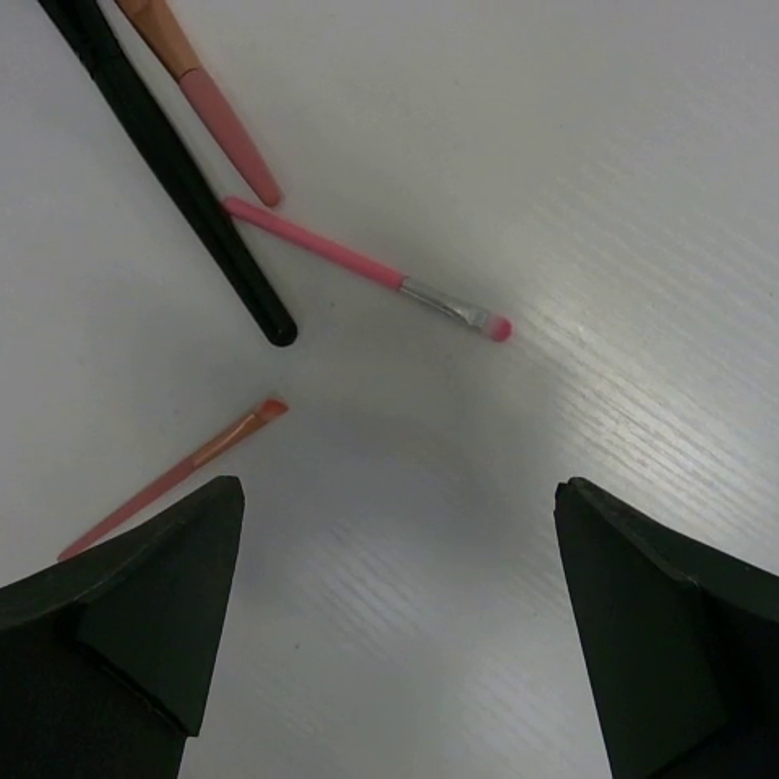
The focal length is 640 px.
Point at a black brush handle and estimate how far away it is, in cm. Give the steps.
Location: (179, 179)
Endpoints: (156, 178), (190, 155)
Span in the image = √((190 - 156)² + (178 - 155)²) = 41 px
Real span ≈ 1.3 cm
Distance from the camera = focal length · real span / span in the image = 640 · 1.3 / 41 = 20.3 cm
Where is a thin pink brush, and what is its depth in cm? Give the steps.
Location: (365, 268)
Endpoints: (225, 199), (509, 334)
Span in the image = √((509 - 225)² + (334 - 199)²) = 314 px
Real span ≈ 10.4 cm
Distance from the camera = focal length · real span / span in the image = 640 · 10.4 / 314 = 21.2 cm
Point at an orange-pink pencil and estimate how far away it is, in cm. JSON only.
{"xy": [171, 471], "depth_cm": 22.8}
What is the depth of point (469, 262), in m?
0.21
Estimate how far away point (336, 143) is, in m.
0.21
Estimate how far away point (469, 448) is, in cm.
21.6
